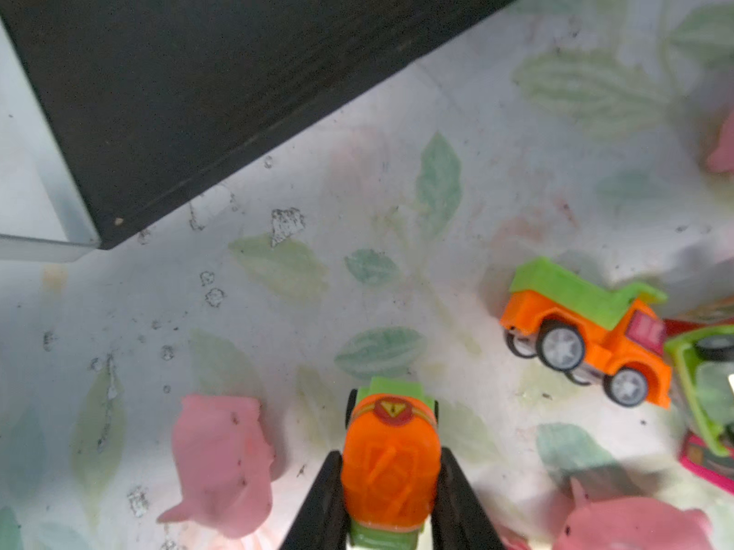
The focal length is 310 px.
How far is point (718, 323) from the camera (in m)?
0.10
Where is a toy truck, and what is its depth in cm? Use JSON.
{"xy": [570, 323], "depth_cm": 9.2}
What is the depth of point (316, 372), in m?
0.12
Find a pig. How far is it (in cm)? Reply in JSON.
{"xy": [222, 451], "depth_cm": 10.1}
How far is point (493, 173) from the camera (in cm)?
11.7
